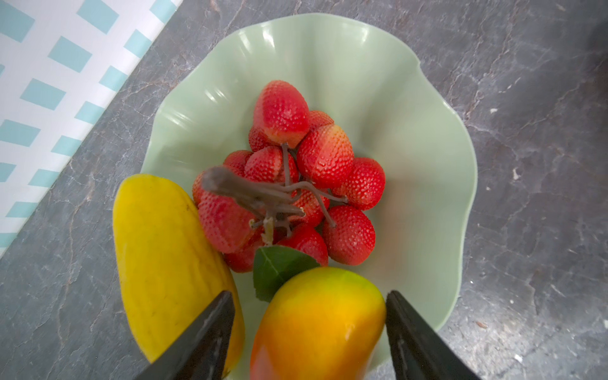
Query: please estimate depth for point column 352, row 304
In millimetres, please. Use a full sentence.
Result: In this image, the depth of point column 352, row 304 is roughly 81 millimetres.
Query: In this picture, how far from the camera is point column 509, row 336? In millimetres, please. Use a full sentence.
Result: The distance from the camera to point column 509, row 336 is 142 millimetres.
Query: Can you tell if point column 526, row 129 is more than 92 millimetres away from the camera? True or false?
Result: True
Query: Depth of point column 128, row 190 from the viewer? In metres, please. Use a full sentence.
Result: From the viewpoint of this photo, point column 128, row 190 is 0.128 metres away.
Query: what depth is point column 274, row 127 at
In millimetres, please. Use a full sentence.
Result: Point column 274, row 127 is at a depth of 121 millimetres.
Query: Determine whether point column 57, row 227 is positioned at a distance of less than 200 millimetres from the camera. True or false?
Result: False
